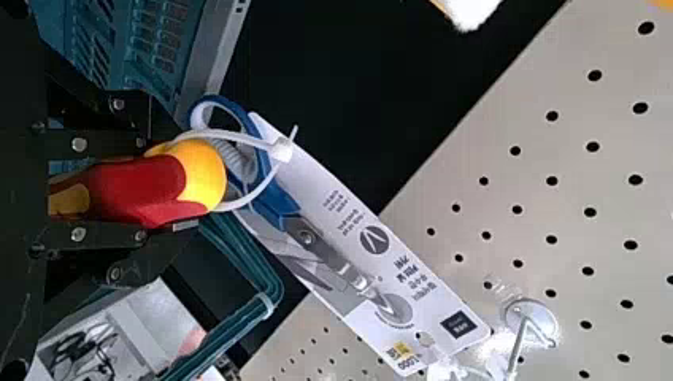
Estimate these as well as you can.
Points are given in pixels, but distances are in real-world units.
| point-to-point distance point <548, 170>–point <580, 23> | 86 millimeters |
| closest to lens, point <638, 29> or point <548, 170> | point <638, 29> |
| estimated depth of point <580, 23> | 191 millimeters |
